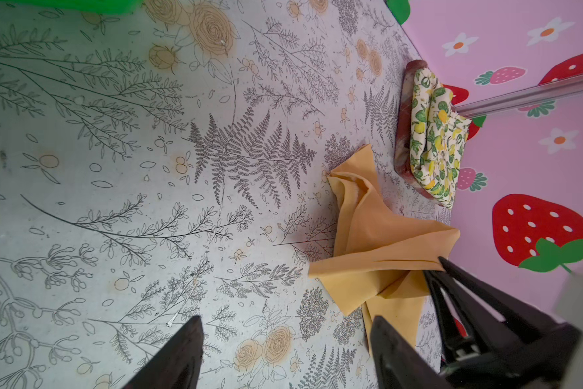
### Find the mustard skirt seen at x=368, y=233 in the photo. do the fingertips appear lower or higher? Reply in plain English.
The fingertips are lower in the photo.

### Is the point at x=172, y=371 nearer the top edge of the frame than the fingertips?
No.

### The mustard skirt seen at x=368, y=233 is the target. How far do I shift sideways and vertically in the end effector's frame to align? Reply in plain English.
The in-plane displacement from the gripper axis to the mustard skirt seen at x=368, y=233 amounts to 107 millimeters right and 77 millimeters down.

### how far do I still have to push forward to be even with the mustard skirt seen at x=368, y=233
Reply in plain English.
Depth-wise, along the approach, the mustard skirt seen at x=368, y=233 lies in front of the fingers by 178 millimeters.

